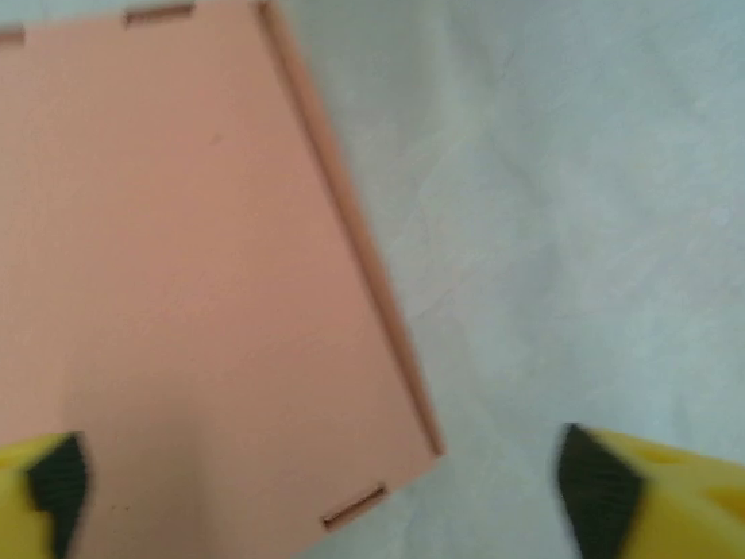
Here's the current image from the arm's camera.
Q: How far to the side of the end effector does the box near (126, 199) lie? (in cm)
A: 5.0 left
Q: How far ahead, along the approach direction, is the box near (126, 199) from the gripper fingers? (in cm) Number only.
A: 5.9
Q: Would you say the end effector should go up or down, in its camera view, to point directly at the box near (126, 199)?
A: up
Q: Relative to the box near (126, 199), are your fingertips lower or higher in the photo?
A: lower
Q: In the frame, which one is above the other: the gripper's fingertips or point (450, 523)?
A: the gripper's fingertips
